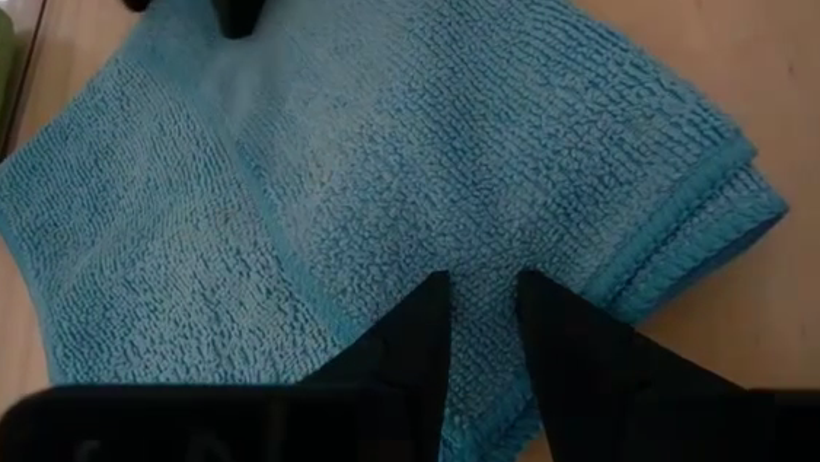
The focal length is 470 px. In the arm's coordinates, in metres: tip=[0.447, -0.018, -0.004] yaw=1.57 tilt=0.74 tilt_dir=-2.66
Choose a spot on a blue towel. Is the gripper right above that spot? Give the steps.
Blue towel: at (485, 322)
Going straight down, the gripper lands at: (496, 299)
Error right in the picture ~ -0.001 m
Error up in the picture ~ -0.006 m
Picture right, in the arm's axes = (cos(yaw), sin(yaw)) = (cos(1.57), sin(1.57)) = (0.001, 1.000)
Picture up, in the arm's axes = (-sin(yaw), cos(yaw)) = (-1.000, 0.001)
Move = error right * picture right + error up * picture up = -0.001 * (0.001, 1.000) + (-0.006) * (-1.000, 0.001) = (0.006, -0.001) m
Goal = tip + move = (0.447, -0.018) + (0.006, -0.001) = (0.453, -0.019) m
Distance to move = sqrt(0.006**2 + (-0.001)**2) = 0.006 m
Lined up (within 0.02 m)? 0.006 < 0.02, so yes
